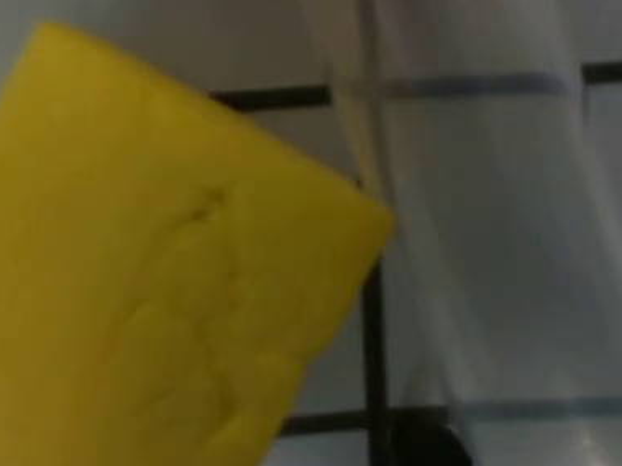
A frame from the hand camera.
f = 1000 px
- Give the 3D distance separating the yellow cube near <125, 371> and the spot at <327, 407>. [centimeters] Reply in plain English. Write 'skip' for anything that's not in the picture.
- 4.3 centimetres or so.
